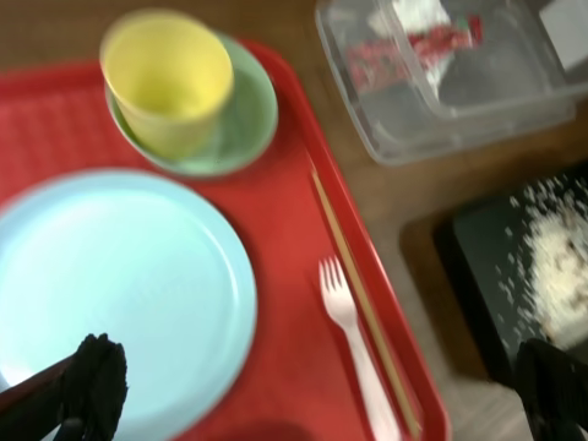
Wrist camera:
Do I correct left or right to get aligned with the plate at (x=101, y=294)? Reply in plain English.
It's left for the plate.
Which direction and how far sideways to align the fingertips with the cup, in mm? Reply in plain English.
I'd say 107 millimeters to the left.
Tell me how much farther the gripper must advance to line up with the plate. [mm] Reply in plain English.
The plate: 154 millimeters.
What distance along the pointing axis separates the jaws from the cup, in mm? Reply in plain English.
224 millimeters from the fingertips.
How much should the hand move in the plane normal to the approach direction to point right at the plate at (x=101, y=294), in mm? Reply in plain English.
You'd move 154 millimeters to the left and 95 millimeters down.
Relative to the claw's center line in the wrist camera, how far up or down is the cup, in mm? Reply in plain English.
Approximately 47 millimeters up.
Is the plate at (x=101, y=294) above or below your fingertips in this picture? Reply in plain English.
In the picture, the plate at (x=101, y=294) is above the fingertips.
